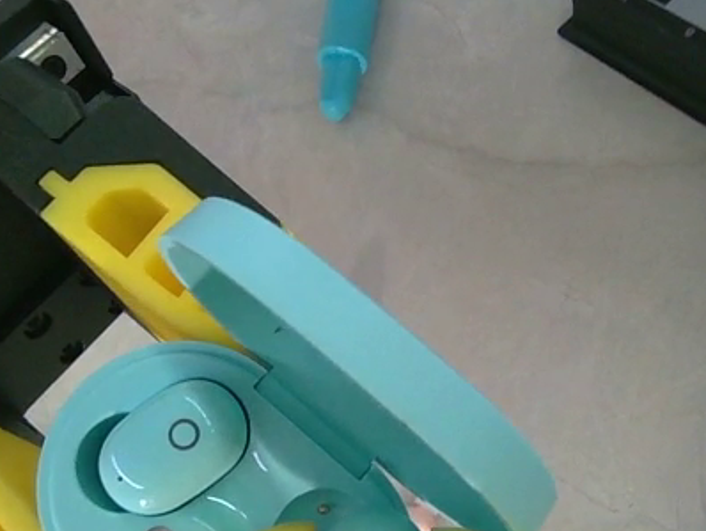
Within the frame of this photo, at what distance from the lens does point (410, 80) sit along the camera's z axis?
0.435 m

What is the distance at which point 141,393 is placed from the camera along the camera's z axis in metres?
0.100

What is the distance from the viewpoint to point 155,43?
20.75 inches

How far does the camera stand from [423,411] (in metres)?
0.069

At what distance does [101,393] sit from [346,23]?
1.220 ft

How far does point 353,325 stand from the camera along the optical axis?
0.231 ft

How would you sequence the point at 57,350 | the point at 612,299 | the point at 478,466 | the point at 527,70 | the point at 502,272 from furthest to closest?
1. the point at 527,70
2. the point at 502,272
3. the point at 612,299
4. the point at 57,350
5. the point at 478,466

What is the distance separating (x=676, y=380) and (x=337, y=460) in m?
0.263

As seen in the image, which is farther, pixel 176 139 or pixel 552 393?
pixel 552 393

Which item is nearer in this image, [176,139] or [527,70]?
[176,139]

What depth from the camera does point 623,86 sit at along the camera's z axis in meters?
0.385

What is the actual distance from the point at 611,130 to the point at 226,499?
33.8cm

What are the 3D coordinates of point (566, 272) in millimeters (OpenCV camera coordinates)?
(108, 4, 352)

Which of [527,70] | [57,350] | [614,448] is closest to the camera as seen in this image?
[57,350]

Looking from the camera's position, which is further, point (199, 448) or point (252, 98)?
point (252, 98)

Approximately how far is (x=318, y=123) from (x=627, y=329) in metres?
0.225

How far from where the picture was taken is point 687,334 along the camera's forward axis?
1.052 feet

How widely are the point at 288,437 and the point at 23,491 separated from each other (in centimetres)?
4.0

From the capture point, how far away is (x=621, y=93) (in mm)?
384

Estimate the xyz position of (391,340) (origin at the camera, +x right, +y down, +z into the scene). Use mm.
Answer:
(4, 8, 70)

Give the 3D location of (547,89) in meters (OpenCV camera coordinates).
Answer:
(0.111, -0.100, 0.400)

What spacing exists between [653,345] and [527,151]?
0.127 meters

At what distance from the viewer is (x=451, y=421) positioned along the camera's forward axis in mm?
69
